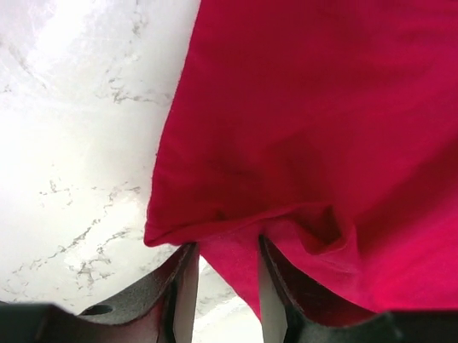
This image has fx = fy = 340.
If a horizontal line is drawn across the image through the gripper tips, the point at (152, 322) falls below it.
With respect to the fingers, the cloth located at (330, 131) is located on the right.
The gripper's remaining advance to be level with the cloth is 2.7 cm.
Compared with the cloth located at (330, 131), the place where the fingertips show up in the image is lower.
